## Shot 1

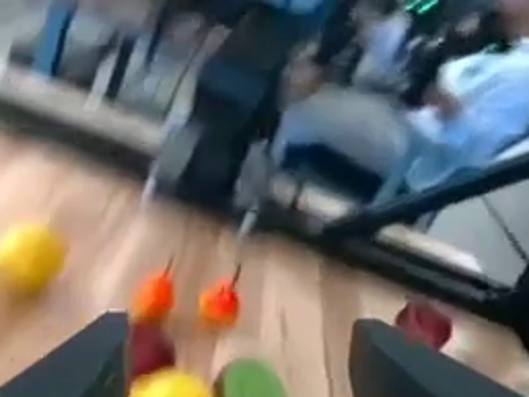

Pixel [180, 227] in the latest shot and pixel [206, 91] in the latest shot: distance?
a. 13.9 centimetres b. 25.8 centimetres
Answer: a.
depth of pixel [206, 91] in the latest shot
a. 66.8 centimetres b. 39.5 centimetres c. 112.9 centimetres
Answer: a.
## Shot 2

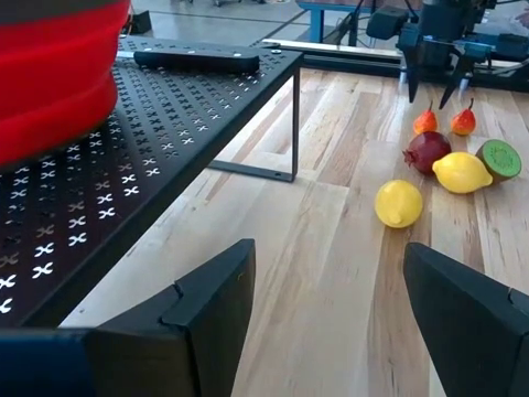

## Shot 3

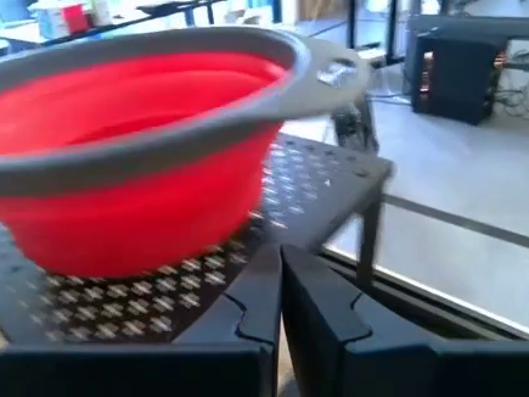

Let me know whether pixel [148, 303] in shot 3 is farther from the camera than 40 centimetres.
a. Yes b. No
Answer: b.
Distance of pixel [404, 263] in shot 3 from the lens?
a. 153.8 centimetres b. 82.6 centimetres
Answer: a.
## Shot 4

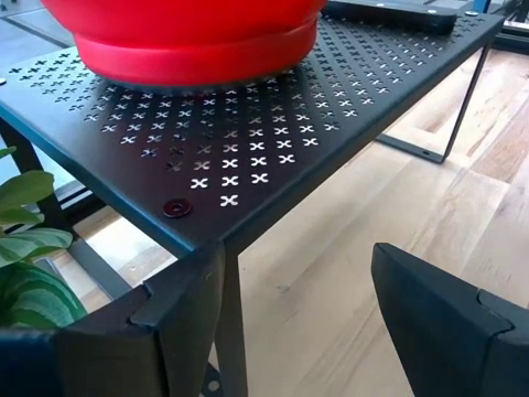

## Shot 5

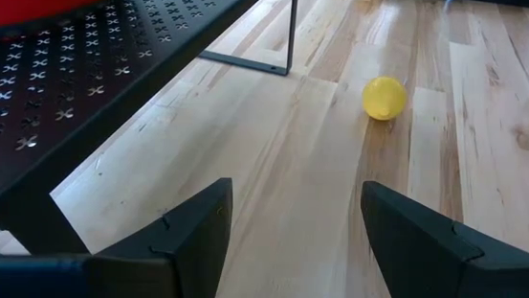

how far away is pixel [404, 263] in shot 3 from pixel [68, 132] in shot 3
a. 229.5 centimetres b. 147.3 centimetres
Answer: b.
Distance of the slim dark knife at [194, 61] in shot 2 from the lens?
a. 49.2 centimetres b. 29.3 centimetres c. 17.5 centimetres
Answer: b.
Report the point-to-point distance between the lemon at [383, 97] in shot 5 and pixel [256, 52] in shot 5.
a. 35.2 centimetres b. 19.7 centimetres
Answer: b.
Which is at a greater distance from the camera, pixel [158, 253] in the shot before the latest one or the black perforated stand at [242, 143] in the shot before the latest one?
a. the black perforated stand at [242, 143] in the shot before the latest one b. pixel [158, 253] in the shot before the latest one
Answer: b.
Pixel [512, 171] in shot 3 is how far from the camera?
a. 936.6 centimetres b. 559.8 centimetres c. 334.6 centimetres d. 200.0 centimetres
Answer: d.
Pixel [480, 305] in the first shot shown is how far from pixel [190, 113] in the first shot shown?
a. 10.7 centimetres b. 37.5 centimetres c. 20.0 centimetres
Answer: b.
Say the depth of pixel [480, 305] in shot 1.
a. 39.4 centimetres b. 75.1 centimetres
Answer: b.
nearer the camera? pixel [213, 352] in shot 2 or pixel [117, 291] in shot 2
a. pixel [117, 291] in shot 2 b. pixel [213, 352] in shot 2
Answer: b.
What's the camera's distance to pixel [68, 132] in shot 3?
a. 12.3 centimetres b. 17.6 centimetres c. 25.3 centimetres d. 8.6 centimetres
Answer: c.
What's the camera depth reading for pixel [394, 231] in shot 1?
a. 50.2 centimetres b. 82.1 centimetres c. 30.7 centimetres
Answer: b.
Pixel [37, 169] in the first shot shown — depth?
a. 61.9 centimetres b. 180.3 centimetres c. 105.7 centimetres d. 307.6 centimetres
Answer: a.
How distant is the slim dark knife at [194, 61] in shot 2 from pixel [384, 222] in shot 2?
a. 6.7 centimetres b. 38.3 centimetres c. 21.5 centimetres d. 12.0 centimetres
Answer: c.
